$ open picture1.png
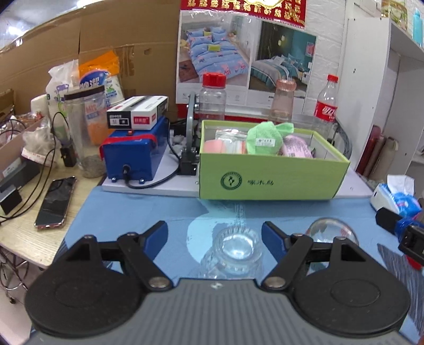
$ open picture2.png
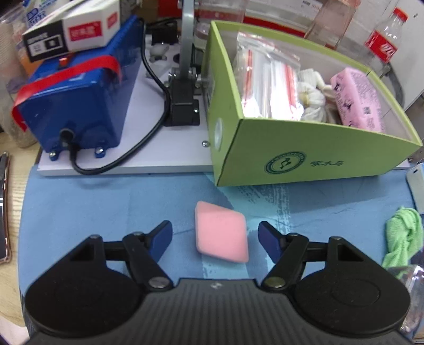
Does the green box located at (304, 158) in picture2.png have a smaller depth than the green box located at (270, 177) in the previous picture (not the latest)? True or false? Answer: True
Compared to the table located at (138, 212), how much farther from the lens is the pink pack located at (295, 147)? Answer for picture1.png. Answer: Approx. 5.0 cm
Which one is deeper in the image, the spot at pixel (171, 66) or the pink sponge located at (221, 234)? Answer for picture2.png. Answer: The spot at pixel (171, 66)
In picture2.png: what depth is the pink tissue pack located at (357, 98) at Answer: Approx. 16.9 cm
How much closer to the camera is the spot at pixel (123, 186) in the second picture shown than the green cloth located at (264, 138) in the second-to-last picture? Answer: 16.3 cm
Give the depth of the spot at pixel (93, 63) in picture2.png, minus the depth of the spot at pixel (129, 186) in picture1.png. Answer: -22.0 cm
